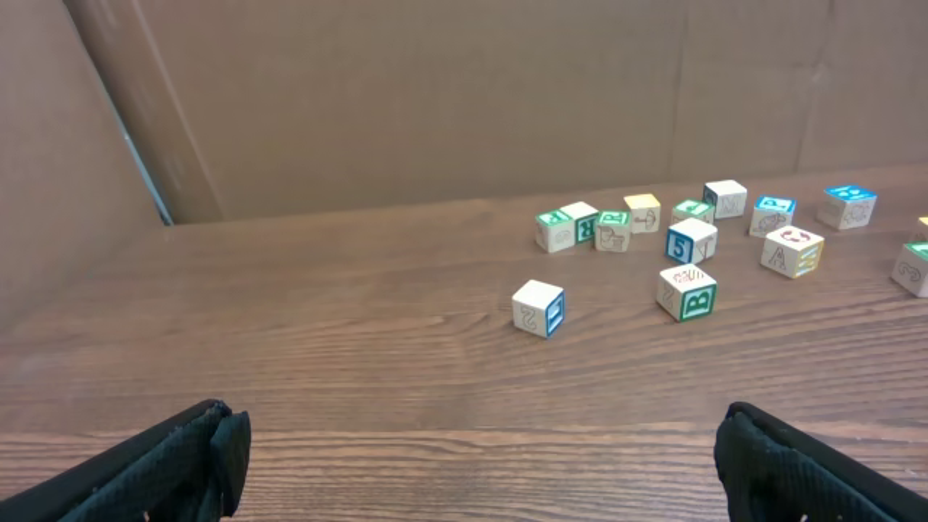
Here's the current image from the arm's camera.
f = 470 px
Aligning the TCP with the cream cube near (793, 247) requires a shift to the right.
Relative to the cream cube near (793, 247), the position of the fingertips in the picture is lower.
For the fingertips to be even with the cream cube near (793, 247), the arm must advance 28 centimeters.
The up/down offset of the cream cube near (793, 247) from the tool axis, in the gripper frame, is 9 centimeters down.
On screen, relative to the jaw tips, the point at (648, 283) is higher.
